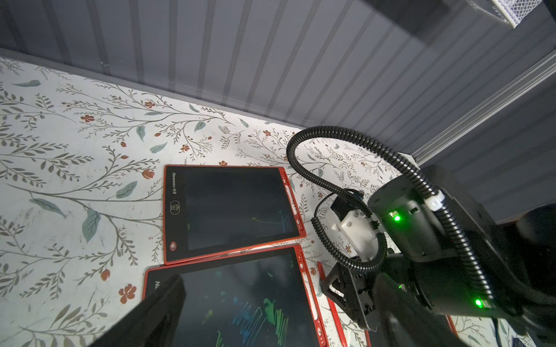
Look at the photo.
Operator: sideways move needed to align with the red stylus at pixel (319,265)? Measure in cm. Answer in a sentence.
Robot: With respect to the gripper tips, the lateral displacement of the red stylus at pixel (319,265) is 7.0 centimetres right.
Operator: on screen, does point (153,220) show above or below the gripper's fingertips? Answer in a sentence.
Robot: In the picture, point (153,220) is above the gripper's fingertips.
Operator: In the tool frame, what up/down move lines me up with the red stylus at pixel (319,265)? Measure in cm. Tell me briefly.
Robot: Go 19.2 centimetres down.
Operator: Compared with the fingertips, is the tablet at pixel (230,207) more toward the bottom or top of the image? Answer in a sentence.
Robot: The tablet at pixel (230,207) is nearer the top of the image than the fingertips.
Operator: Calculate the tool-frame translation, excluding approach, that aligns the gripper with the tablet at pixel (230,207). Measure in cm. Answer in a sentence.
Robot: It's 7.7 centimetres left and 10.4 centimetres down in the gripper's frame.
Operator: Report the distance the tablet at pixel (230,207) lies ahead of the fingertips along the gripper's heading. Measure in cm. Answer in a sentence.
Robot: Depth-wise, along the approach, the tablet at pixel (230,207) lies in front of the fingers by 19.8 centimetres.
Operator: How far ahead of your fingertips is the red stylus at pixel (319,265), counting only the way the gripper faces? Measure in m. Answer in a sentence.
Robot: Projected onto the approach axis, the distance from the fingertips to the red stylus at pixel (319,265) comes to 0.165 metres.
